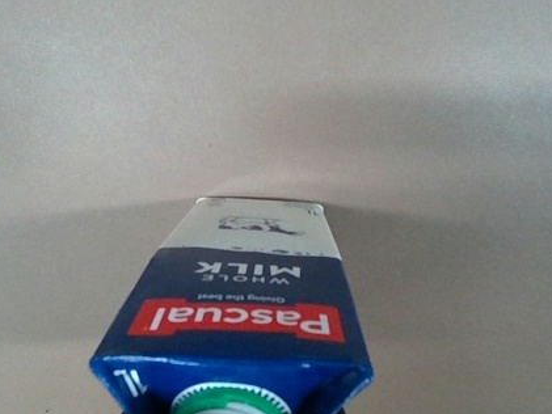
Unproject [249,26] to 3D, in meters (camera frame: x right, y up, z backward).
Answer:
(-0.015, 0.099, -0.286)

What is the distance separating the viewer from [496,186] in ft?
1.015

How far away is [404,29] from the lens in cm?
28.9

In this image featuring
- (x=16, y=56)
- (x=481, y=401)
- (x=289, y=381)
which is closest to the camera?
(x=289, y=381)

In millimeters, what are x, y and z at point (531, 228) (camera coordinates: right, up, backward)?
(159, -14, -315)

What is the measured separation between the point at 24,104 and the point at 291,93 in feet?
0.502

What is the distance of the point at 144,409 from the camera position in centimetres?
12.1

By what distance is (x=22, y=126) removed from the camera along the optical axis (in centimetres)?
29.3

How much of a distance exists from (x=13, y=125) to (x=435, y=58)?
24.5 cm

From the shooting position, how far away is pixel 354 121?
299mm

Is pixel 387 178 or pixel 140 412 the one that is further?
pixel 387 178

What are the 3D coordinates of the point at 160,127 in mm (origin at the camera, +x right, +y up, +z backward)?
(-67, 46, -296)

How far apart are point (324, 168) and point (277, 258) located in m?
0.122

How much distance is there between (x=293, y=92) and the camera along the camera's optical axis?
0.294 m

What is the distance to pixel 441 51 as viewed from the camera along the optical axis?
0.292 meters

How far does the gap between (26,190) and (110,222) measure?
5.2cm

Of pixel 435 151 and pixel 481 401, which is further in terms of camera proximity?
pixel 481 401

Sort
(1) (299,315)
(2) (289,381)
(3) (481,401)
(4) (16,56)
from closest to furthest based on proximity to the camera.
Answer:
(2) (289,381) → (1) (299,315) → (4) (16,56) → (3) (481,401)

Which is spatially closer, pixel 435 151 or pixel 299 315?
pixel 299 315

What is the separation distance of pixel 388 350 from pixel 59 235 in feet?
0.725

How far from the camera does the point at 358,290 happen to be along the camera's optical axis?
0.320m

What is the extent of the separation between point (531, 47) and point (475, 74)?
3.4 centimetres

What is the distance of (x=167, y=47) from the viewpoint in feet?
0.943
